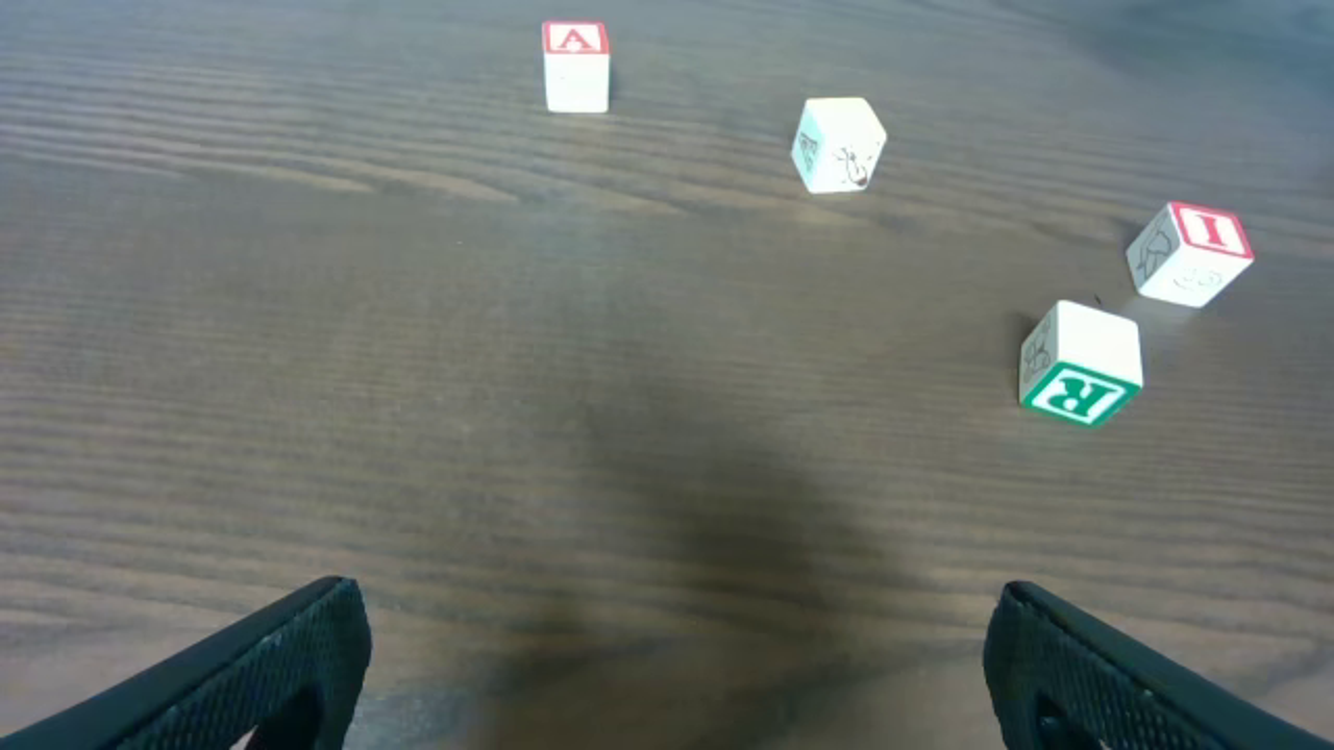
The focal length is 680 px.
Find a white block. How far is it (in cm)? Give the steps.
Position in the image: (841, 134)
Edge pixels: (838, 98), (838, 190)
Apparent size = 190 - 98 = 92 px
Real size ≈ 4.0 cm
Distance from the camera = focal length · real size / apparent size = 680 · 4.0 / 92 = 29.6 cm
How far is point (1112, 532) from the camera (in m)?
0.228
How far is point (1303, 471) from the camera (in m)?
0.252
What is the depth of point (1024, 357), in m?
0.263
